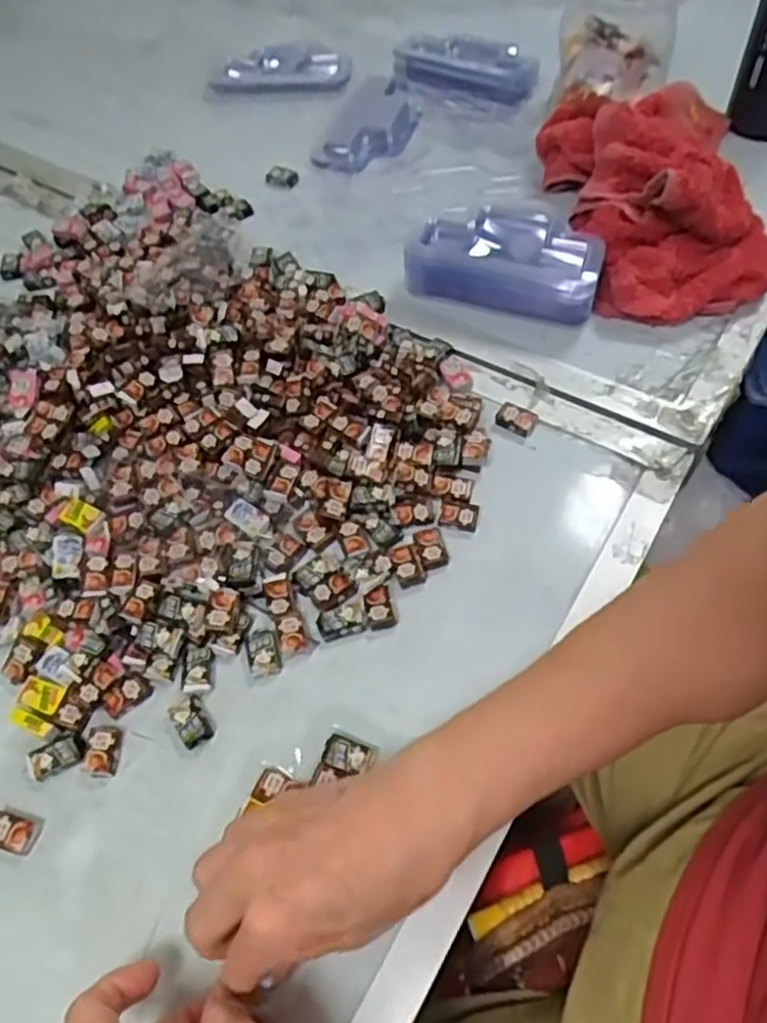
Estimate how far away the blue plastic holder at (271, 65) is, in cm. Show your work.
Endpoints: (213, 73), (351, 70)
Real size ≈ 13.6 cm
Size in the image = √((351 − 213)² + (73 − 70)²) = 138 px
Focal length ≈ 750 px
Depth = focal length × real size / size in the image = 750 × 13.6 / 138 = 73.9 cm
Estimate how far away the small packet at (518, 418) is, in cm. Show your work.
Endpoints: (497, 411), (534, 428)
Real size ≈ 2.8 cm
Size in the image = √((534 − 497)² + (428 − 411)²) = 41 px
Depth = focal length × real size / size in the image = 750 × 2.8 / 41 = 51.2 cm
